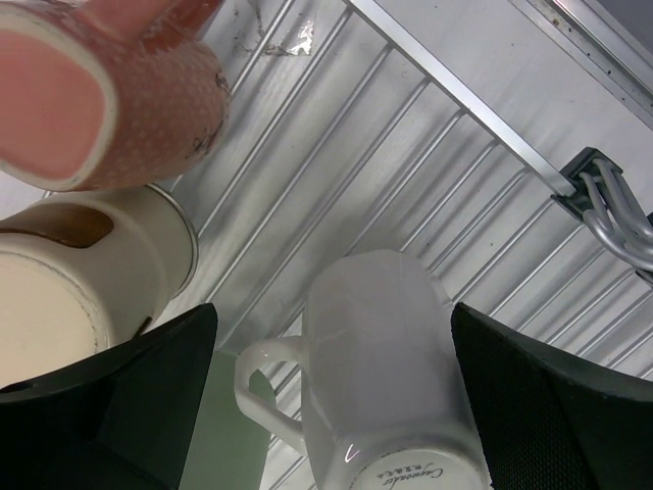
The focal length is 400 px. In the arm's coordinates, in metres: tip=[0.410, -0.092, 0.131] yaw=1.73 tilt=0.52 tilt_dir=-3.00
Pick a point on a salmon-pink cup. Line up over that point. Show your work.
Salmon-pink cup: pixel (102, 92)
Spot straight below the gripper: (330, 214)
Gap right in the picture ≈ -0.061 m
Gap up in the picture ≈ 0.072 m
Picture right, in the arm's axes = (cos(yaw), sin(yaw)) = (cos(1.73), sin(1.73)) = (-0.159, 0.987)
Picture up, in the arm's axes = (-sin(yaw), cos(yaw)) = (-0.987, -0.159)
Move = gap right * picture right + gap up * picture up = -0.061 * (-0.159, 0.987) + 0.072 * (-0.987, -0.159) = (-0.061, -0.072) m
Target = tip + move = (0.410, -0.092) + (-0.061, -0.072) = (0.349, -0.164) m
Distance to move = sqrt((-0.061)^2 + (-0.072)^2) = 0.094 m
Lined up to begin with (within 0.02 m)? 0.094 >= 0.02, so no
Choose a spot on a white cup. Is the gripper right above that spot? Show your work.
White cup: pixel (383, 357)
Spot straight below the gripper: (330, 214)
Gap right in the picture ≈ 0.018 m
Gap up in the picture ≈ -0.014 m
Picture right, in the arm's axes = (cos(yaw), sin(yaw)) = (cos(1.73), sin(1.73)) = (-0.159, 0.987)
Picture up, in the arm's axes = (-sin(yaw), cos(yaw)) = (-0.987, -0.159)
Move = gap right * picture right + gap up * picture up = 0.018 * (-0.159, 0.987) + (-0.014) * (-0.987, -0.159) = (0.011, 0.020) m
Target = tip + move = (0.410, -0.092) + (0.011, 0.020) = (0.421, -0.072) m
Distance to move = sqrt(0.011^2 + 0.020^2) = 0.023 m
Lined up (within 0.02 m)? 0.023 >= 0.02, so no
